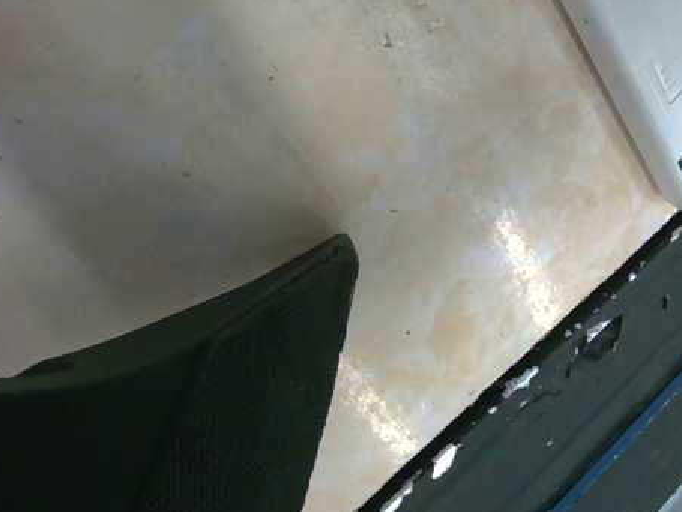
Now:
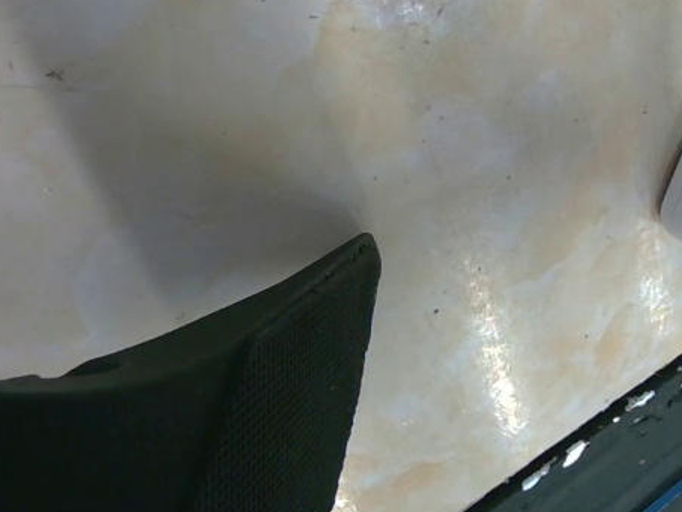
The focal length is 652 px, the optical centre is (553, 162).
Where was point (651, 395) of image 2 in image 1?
[534, 372]
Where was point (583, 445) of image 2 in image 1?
[454, 448]
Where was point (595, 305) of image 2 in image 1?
[407, 295]
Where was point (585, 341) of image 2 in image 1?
[408, 339]
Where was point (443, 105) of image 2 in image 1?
[13, 104]
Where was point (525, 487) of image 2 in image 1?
out of view
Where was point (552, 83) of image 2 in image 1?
[204, 36]
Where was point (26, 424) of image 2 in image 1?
on the gripper
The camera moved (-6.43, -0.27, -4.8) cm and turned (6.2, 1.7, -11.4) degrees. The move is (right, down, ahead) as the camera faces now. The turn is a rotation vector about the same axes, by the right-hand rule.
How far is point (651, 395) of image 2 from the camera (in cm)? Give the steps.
Same point in image 1: (534, 372)
Lens distortion: small
Corrected for the turn = (534, 372) rotated by (-6.2, -1.7, 11.4) degrees = (463, 443)
Shift in x = 463 − 651 = -188 px
Pixels from centre = 463 − 553 = -90 px
Depth = (focal length × move right − pixels from centre × move ahead) / shift = (652 × (-6.43) − (-90) × (-4.8)) / (-188) = (-4192.36 − 432) / (-188) = -4624.36 / (-188) = 24.6 cm
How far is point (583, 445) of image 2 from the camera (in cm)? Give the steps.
Same point in image 1: (454, 448)
Lens distortion: small
Corrected for the turn = (454, 448) rotated by (-6.2, -1.7, 11.4) degrees = (363, 509)
Shift in x = 363 − 583 = -220 px
Pixels from centre = 363 − 553 = -190 px
Depth = (focal length × move right − pixels from centre × move ahead) / shift = (652 × (-6.43) − (-190) × (-4.8)) / (-220) = (-4192.36 − 912) / (-220) = -5104.36 / (-220) = 23.2 cm
